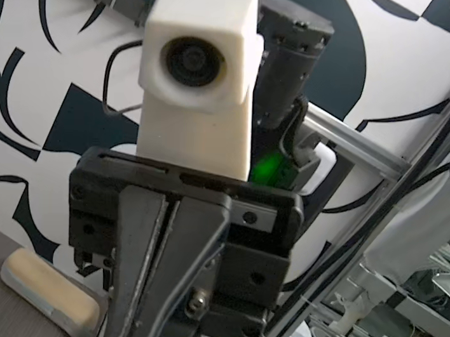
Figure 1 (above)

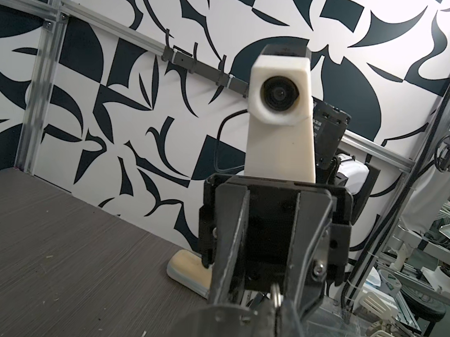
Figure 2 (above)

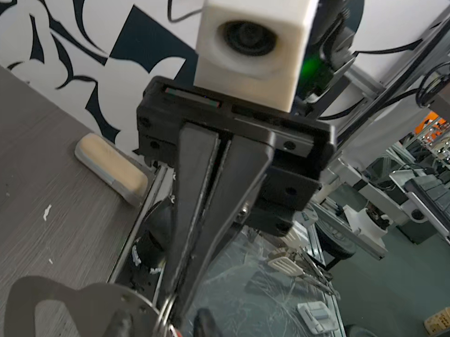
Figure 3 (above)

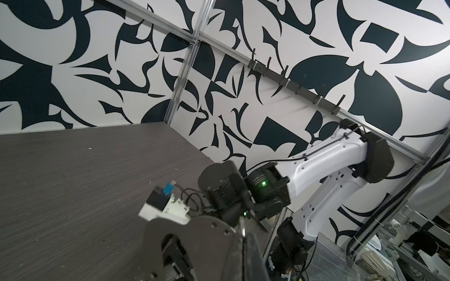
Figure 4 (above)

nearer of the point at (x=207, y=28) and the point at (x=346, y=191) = point at (x=346, y=191)
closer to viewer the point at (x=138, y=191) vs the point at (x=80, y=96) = point at (x=138, y=191)
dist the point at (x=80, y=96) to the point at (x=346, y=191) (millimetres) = 834
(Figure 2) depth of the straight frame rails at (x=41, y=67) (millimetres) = 851
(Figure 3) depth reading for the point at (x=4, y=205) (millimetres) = 457
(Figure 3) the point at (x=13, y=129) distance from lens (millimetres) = 568
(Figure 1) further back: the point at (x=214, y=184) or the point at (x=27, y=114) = point at (x=27, y=114)
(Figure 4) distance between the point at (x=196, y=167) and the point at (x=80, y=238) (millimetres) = 425
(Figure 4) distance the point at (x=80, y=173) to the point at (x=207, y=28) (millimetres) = 741
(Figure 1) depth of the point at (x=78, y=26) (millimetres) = 721
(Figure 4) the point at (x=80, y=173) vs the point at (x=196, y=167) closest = point at (x=80, y=173)
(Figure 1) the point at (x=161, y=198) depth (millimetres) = 171
